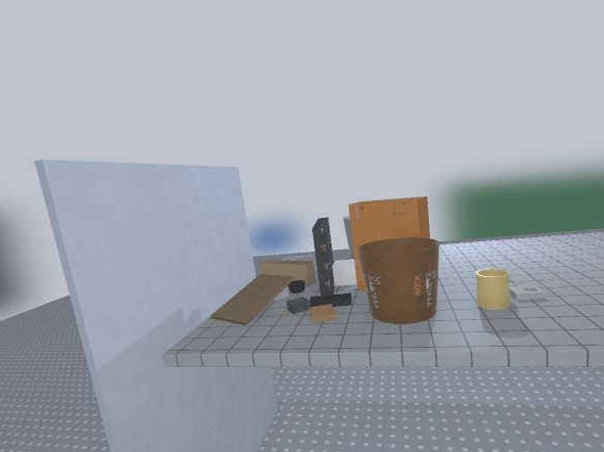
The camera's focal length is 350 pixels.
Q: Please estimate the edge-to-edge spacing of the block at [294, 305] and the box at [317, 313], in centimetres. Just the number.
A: 1.4
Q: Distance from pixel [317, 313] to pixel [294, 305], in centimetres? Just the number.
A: 7.5
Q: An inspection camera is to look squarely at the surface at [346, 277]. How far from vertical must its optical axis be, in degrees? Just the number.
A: 90
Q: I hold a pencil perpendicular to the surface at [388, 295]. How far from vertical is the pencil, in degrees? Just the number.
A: 84
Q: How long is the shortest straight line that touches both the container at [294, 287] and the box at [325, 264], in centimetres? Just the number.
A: 5.2
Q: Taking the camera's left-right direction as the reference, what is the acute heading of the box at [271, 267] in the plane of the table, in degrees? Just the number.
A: 34
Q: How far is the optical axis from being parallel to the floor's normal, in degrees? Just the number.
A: 83
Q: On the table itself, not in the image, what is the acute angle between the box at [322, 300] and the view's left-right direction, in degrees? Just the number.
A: 7
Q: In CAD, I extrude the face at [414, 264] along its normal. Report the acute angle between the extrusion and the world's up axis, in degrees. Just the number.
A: 86
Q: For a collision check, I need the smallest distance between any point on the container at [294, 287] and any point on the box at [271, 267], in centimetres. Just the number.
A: 1.4
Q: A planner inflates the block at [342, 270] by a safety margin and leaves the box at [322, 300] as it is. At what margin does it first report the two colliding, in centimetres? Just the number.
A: 13.5
